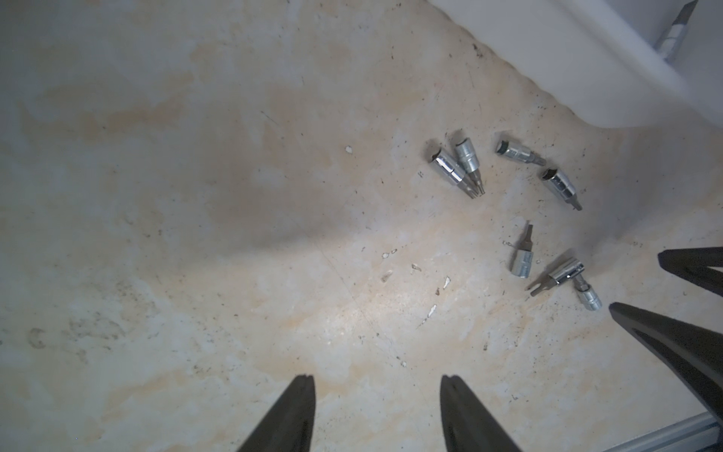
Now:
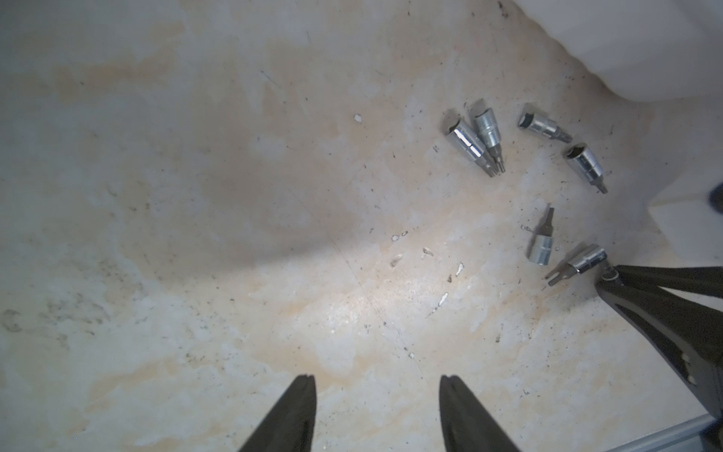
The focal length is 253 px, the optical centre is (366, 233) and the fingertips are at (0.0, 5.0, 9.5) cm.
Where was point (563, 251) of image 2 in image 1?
[543, 263]
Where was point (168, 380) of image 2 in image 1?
[177, 391]
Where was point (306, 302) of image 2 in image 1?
[304, 316]
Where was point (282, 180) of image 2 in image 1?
[281, 206]
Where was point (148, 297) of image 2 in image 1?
[160, 314]
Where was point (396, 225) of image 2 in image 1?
[386, 244]
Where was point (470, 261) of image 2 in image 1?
[456, 275]
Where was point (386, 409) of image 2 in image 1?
[381, 415]
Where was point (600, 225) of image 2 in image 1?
[577, 239]
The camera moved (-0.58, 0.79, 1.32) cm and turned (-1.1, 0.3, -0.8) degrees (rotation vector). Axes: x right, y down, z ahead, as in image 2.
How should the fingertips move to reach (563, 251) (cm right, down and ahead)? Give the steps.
In image 1: (543, 263)
Lens distortion: small
Without the rotation = (543, 263) rotated by (1.1, -0.3, 0.8) degrees = (540, 260)
Shift in x = 540 − 563 = -23 px
Pixels from centre = 540 − 366 = 174 px
Depth = (focal length × move right − pixels from centre × move ahead) ÷ shift = (253 × (-0.58) − 174 × 1.32) ÷ (-23) = (-146.74 − 229.68) ÷ (-23) = -376.42 ÷ (-23) = 16.4 cm
Right of the camera ≈ 12.7 cm
Down from the camera ≈ 1.0 cm
From the fingertips = (right, down, depth) − fingertips = (12.7, 1.0, 16.4) − (0.0, 5.0, 9.5) = (12.7, -4.0, 6.9) cm
Would closing now pinch that exact spot? no
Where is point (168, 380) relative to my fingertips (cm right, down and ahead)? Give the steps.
In image 1: (177, 391)
Lens distortion: small
Without the rotation = (177, 391) rotated by (1.1, -0.3, 0.8) degrees = (175, 382)
Shift in x = 175 − 168 = 7 px, too small to triangulate
Depth ≈ 15.1 cm
Right of the camera ≈ -11.9 cm
Down from the camera ≈ 8.2 cm
From the fingertips = (right, down, depth) − fingertips = (-11.9, 8.2, 15.1) − (0.0, 5.0, 9.5) = (-11.9, 3.2, 5.6) cm
Would closing now pinch that exact spot? no
